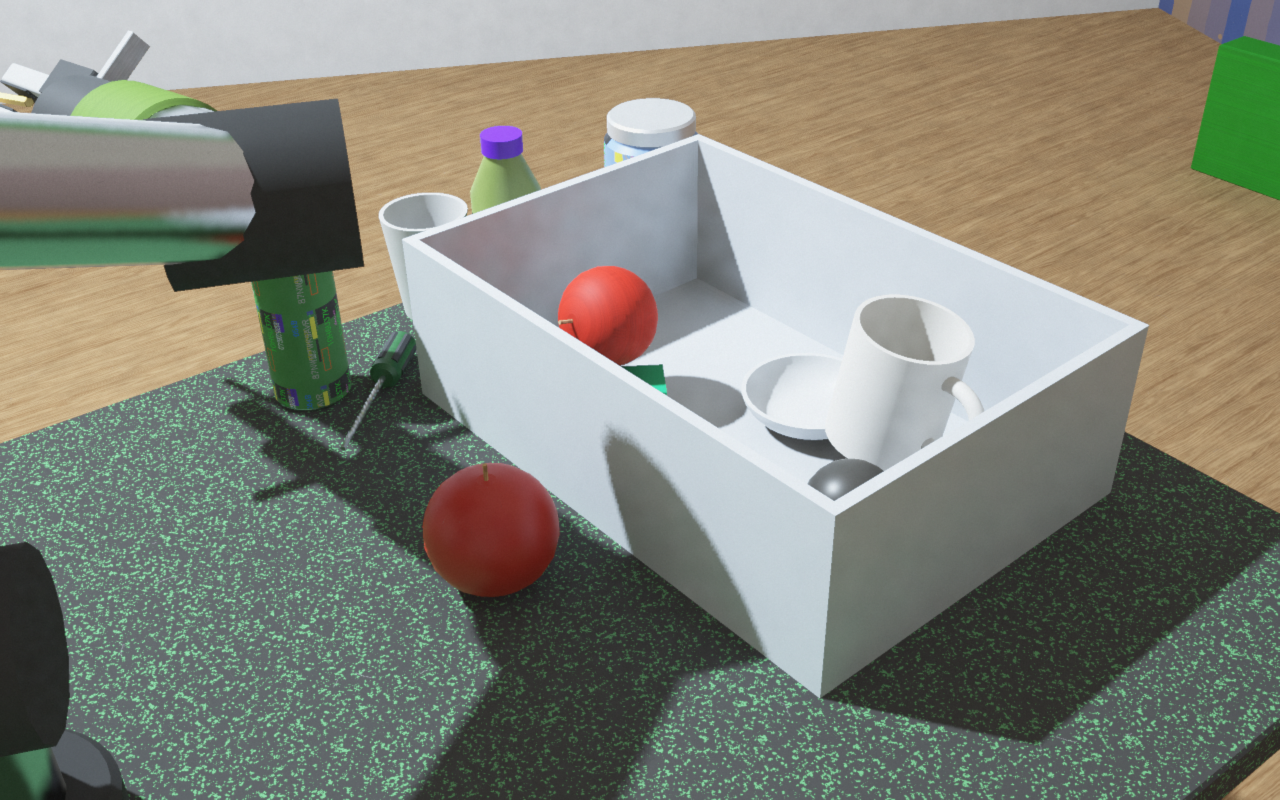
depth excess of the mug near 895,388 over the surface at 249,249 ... 0.15m
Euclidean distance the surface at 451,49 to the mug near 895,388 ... 3.40m
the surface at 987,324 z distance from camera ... 0.83m
